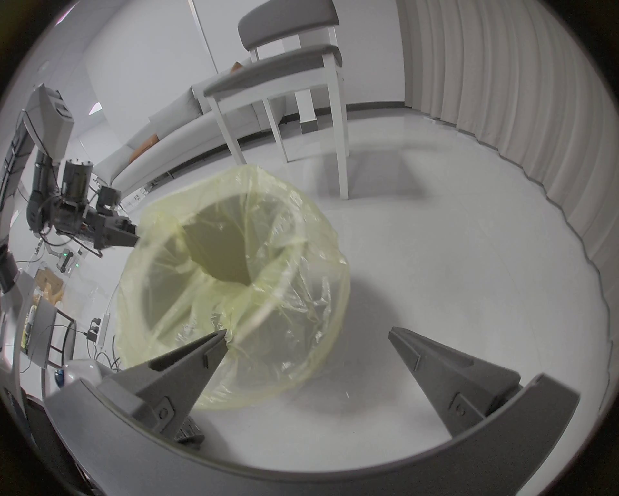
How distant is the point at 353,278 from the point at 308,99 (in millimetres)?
1326

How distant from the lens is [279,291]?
118 mm

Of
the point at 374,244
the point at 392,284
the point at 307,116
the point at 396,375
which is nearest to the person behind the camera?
the point at 396,375

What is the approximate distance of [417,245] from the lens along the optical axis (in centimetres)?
37.9

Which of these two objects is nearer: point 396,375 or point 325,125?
point 396,375

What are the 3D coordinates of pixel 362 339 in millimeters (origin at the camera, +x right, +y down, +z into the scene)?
(102, 173, 283)

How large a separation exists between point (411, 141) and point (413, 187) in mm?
543

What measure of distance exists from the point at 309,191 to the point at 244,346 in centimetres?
59.9

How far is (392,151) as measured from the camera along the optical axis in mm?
726

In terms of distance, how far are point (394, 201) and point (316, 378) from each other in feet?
1.72

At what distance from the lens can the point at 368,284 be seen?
0.35 meters

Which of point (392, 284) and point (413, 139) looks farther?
point (413, 139)

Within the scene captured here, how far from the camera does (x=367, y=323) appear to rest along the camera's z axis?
30.1cm

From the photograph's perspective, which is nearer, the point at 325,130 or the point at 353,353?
the point at 353,353

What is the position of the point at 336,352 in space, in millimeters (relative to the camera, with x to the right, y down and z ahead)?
(52, 195, 279)

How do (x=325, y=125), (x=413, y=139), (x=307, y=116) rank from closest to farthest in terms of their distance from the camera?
1. (x=413, y=139)
2. (x=307, y=116)
3. (x=325, y=125)

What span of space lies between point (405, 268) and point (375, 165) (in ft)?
1.71

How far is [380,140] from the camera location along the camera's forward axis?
842mm

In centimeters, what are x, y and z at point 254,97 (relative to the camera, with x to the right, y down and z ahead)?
(-14.2, -39.2, 32.9)

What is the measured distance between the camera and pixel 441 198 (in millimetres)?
461

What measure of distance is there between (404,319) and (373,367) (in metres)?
0.11

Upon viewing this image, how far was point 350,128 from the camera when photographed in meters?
1.09

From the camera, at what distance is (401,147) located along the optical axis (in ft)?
2.45
